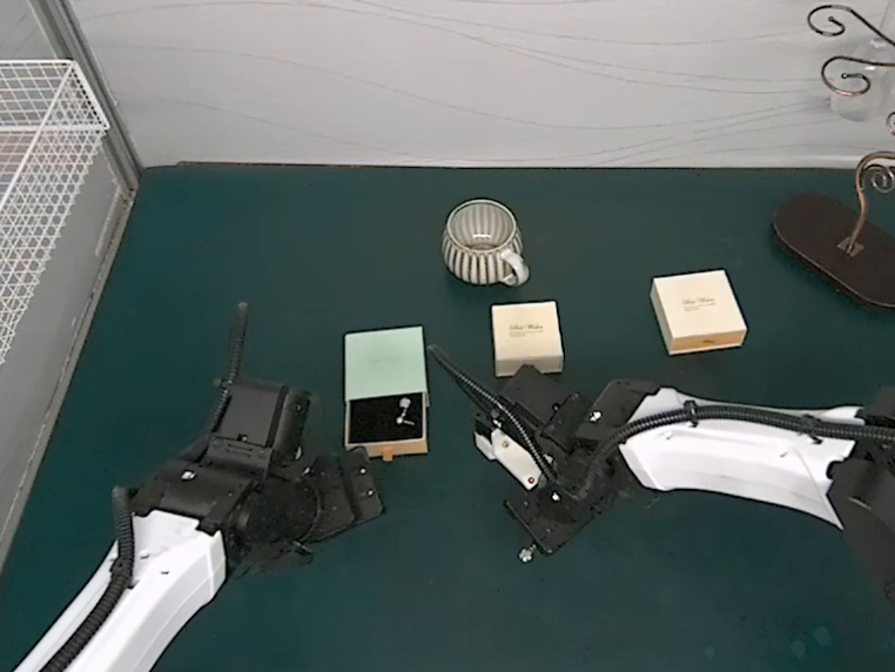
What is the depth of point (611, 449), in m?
0.64
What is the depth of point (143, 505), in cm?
57.0
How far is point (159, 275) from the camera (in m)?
1.12
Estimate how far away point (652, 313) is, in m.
1.09
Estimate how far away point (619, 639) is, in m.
0.84
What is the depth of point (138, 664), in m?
0.50
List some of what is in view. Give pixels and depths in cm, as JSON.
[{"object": "grey ribbed ceramic cup", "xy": [476, 228], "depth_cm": 105.8}, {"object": "black metal jewelry stand", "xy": [828, 236], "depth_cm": 113.6}]
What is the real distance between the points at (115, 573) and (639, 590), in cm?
53.2
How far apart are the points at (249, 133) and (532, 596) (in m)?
0.74
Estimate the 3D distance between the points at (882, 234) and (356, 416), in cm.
73.8
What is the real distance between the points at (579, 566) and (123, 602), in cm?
49.6
